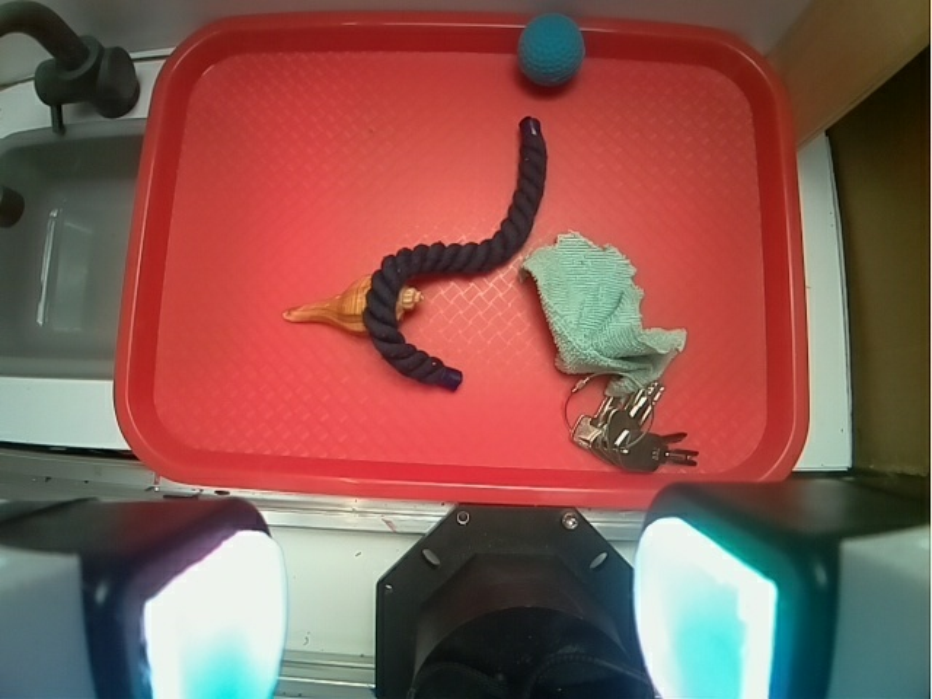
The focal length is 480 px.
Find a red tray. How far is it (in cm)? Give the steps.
Location: (290, 117)
Edges: (130, 246), (801, 272)
Size in pixels = √((801 - 130)² + (272 - 246)²) = 672 px
Real size ≈ 41.3 cm
Distance from the camera = focal length × real size / size in pixels = 480 × 41.3 / 672 = 29.5 cm
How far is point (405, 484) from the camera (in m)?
0.272
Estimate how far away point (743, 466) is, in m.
0.276
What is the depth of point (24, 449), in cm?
30.4
